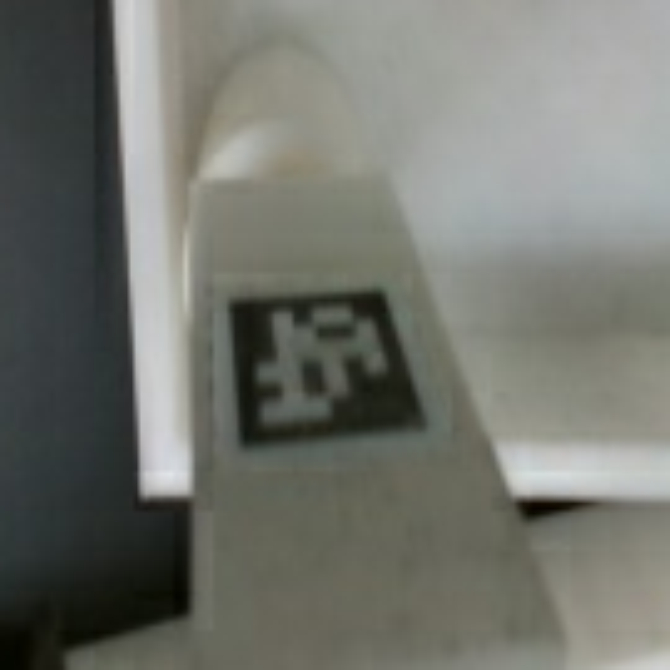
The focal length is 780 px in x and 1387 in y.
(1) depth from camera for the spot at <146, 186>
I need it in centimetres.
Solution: roughly 13.0 cm
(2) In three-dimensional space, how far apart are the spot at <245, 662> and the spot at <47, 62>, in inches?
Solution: roughly 4.4 in
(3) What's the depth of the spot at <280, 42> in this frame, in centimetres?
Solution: roughly 15.0 cm
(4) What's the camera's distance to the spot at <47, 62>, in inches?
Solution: roughly 6.0 in
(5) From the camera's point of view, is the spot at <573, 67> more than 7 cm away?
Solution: yes
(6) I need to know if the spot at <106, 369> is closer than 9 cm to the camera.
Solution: no
